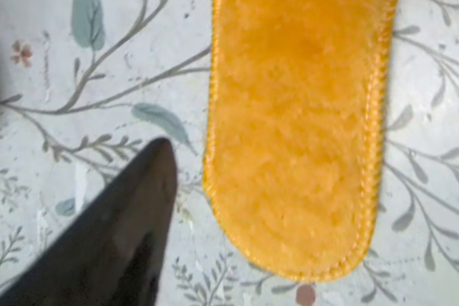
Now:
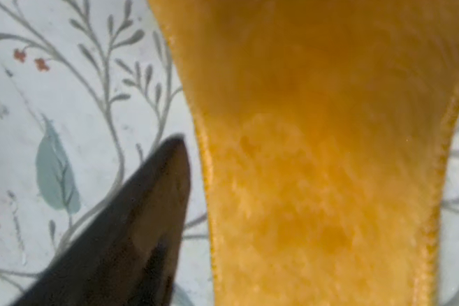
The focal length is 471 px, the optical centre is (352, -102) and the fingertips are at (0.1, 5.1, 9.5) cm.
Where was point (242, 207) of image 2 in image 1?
[242, 21]
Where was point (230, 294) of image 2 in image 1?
[222, 107]
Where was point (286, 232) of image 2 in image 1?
[274, 42]
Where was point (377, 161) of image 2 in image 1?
out of view
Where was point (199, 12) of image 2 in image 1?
out of view
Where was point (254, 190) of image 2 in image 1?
[253, 5]
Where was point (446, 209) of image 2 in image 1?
[397, 37]
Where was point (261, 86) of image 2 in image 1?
out of view
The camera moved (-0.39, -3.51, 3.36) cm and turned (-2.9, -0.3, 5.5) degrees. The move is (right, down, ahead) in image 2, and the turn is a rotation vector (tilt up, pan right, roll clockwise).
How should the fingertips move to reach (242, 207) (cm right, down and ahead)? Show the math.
In image 1: (242, 21)
Lens distortion: small
Without the rotation = (242, 21) rotated by (2.9, 0.3, -5.5) degrees = (257, 5)
Parallax in y = 5 − 207 = -202 px
Pixels from centre = 5 − (-102) = 107 px
Depth = (focal length × move down − pixels from centre × move ahead) ÷ parallax = (471 × (-3.51) − 107 × 3.36) ÷ (-202) = (-1653.21 − 359.52) ÷ (-202) = -2012.73 ÷ (-202) = 10.0 cm
Right of the camera ≈ -2.3 cm
Down from the camera ≈ 6.1 cm
Offset = (right, down, depth) − fingertips = (-2.3, 6.1, 10.0) − (0.1, 5.1, 9.5) = (-2.4, 1.0, 0.5) cm
Between the fingers? maybe
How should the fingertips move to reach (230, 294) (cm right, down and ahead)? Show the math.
In image 1: (222, 107)
Lens distortion: small
Without the rotation = (222, 107) rotated by (2.9, 0.3, -5.5) degrees = (246, 90)
Parallax in y = 90 − 294 = -204 px
Pixels from centre = 90 − (-102) = 192 px
Depth = (focal length × move down − pixels from centre × move ahead) ÷ parallax = (471 × (-3.51) − 192 × 3.36) ÷ (-204) = (-1653.21 − 645.12) ÷ (-204) = -2298.33 ÷ (-204) = 11.3 cm
Right of the camera ≈ -2.9 cm
Down from the camera ≈ 8.9 cm
Offset = (right, down, depth) − fingertips = (-2.9, 8.9, 11.3) − (0.1, 5.1, 9.5) = (-3.0, 3.8, 1.8) cm
Between the fingers? no
